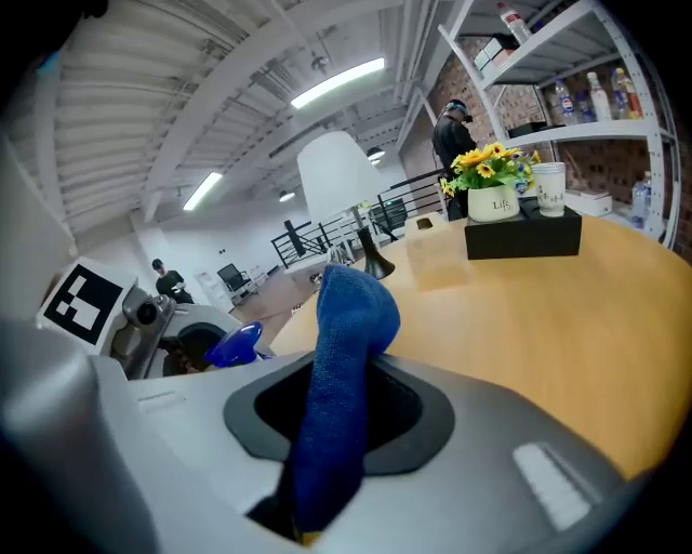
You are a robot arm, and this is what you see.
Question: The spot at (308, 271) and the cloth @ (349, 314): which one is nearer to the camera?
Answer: cloth @ (349, 314)

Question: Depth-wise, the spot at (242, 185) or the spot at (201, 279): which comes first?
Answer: spot at (201, 279)

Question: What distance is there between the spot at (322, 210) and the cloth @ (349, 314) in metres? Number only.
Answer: 0.29

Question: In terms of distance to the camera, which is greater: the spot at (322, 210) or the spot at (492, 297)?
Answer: spot at (322, 210)

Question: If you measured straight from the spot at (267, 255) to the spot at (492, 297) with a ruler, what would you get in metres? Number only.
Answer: 4.91

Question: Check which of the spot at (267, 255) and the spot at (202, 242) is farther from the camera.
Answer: spot at (267, 255)

